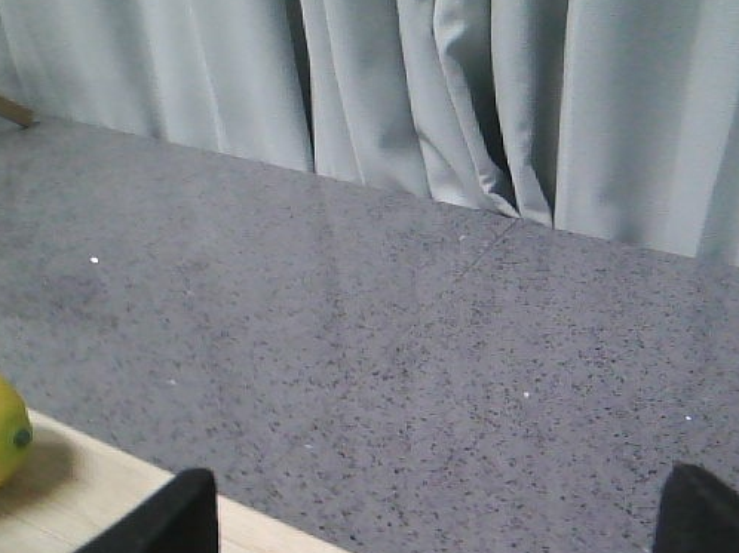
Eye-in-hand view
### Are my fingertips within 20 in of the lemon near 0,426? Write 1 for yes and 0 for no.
1

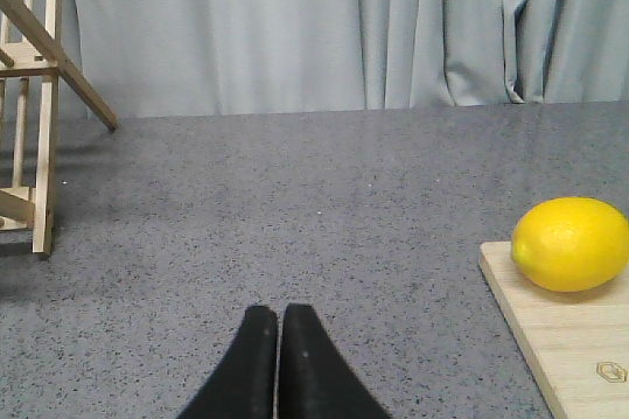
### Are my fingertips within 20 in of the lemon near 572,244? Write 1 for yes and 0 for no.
1

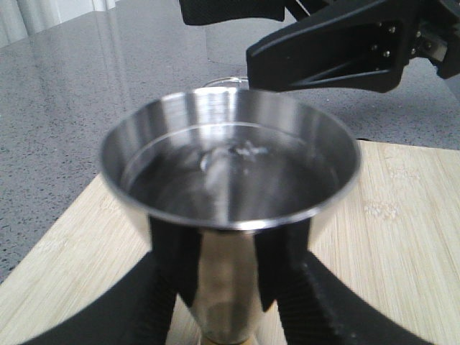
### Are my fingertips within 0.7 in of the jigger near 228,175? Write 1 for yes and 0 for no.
0

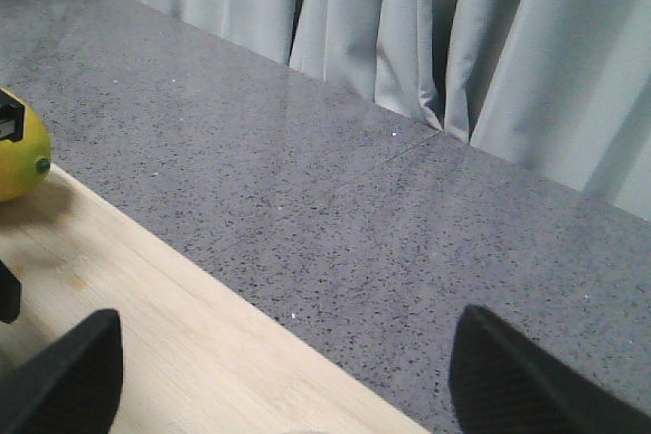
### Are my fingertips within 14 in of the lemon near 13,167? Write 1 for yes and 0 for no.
1

